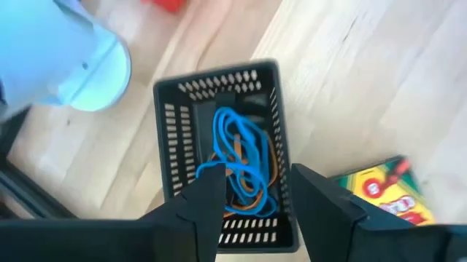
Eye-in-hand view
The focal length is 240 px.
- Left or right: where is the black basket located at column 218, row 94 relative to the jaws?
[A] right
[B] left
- B
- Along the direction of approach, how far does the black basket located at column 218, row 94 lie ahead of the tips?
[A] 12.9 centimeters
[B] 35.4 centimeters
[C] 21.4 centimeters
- A
